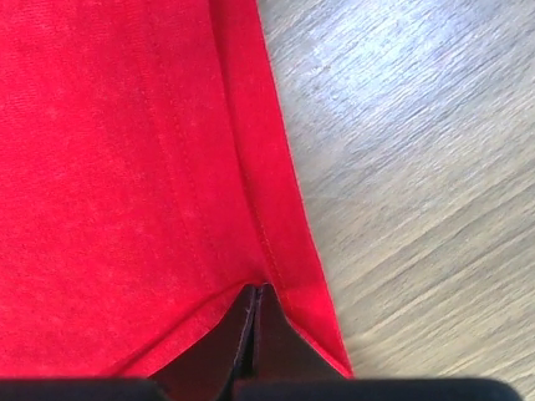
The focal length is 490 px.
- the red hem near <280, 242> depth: 14.5 centimetres
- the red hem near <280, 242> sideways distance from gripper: right 0.7 centimetres
